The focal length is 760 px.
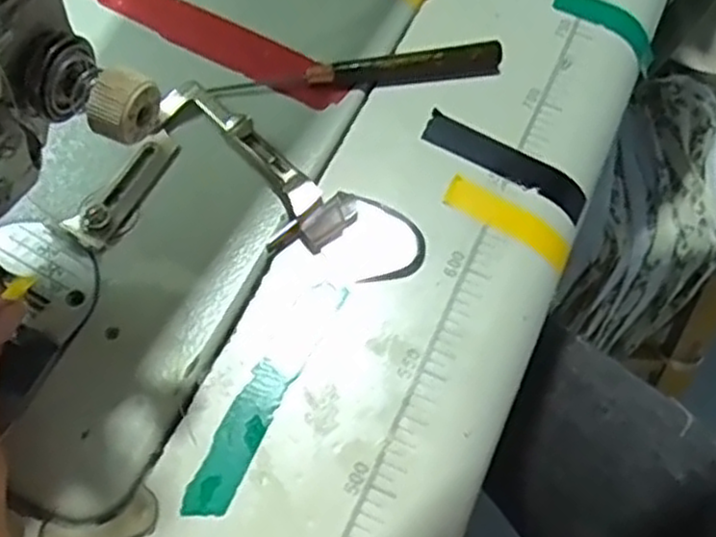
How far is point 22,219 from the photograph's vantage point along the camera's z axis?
0.32m

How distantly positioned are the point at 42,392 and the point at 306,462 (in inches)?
4.17

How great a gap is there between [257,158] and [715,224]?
54.5 cm

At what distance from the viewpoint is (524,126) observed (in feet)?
1.18

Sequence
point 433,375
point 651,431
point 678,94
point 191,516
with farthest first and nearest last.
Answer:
1. point 678,94
2. point 651,431
3. point 433,375
4. point 191,516

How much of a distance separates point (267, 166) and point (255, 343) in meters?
0.08

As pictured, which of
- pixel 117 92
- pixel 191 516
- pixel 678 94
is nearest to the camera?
pixel 117 92

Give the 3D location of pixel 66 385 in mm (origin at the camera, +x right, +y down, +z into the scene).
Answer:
(-113, 45, 295)

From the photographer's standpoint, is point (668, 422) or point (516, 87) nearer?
point (516, 87)

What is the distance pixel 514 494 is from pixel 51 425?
1.079 ft

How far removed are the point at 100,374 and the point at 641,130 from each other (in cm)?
62.3

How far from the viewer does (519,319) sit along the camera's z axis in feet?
1.05

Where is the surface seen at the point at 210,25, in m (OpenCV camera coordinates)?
(-0.073, -0.120, 0.377)

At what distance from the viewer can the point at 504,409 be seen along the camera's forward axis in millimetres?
306

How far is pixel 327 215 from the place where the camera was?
32.2 centimetres

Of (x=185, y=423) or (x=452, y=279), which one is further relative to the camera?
(x=452, y=279)

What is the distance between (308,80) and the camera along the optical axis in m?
0.36

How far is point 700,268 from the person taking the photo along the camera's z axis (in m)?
0.76

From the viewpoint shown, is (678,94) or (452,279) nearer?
(452,279)

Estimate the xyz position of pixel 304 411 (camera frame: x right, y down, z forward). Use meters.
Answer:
(-0.021, 0.055, 0.293)

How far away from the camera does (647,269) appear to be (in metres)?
0.74

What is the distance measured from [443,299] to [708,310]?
666mm

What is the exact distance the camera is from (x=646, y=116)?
758 millimetres
